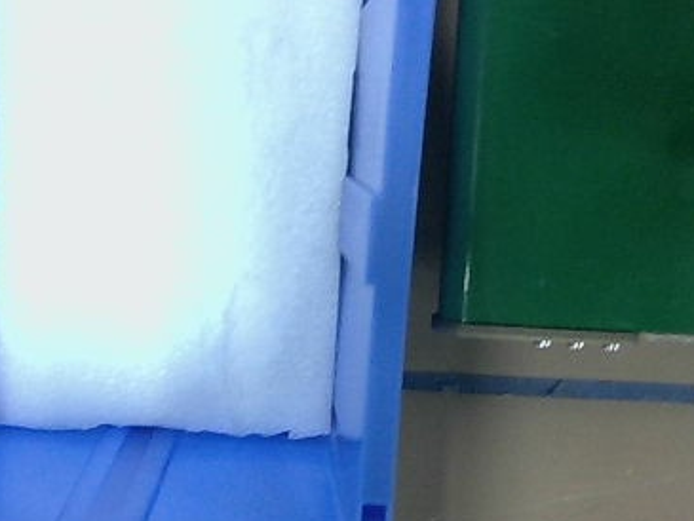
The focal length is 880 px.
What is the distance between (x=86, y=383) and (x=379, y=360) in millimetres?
163

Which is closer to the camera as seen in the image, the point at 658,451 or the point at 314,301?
the point at 314,301

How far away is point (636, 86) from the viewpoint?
34.9cm

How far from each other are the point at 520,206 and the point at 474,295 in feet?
0.13

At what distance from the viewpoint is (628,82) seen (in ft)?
1.14

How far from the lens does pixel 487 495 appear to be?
17.52 inches

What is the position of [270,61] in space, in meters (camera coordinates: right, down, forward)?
(-0.032, -0.085, 0.375)

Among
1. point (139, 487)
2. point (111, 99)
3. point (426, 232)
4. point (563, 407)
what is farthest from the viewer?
point (563, 407)

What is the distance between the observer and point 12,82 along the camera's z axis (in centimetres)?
36.7

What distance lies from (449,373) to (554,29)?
17.3 cm

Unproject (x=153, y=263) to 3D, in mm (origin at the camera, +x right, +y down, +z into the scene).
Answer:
(-85, 1, 383)

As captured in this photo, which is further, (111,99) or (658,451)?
(658,451)

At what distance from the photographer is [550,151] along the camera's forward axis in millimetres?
349

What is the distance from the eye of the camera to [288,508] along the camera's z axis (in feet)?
1.11

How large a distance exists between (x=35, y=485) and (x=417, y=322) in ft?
0.62

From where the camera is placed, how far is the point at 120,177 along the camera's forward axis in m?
0.38

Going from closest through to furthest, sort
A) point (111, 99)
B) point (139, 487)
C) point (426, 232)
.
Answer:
point (139, 487), point (111, 99), point (426, 232)

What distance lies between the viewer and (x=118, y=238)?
1.246 feet

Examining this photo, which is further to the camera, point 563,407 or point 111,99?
point 563,407

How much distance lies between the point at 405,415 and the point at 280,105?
165mm

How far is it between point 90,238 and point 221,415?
0.10 metres

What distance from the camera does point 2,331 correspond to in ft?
1.25

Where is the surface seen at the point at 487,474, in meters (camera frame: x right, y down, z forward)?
(0.070, 0.107, 0.443)
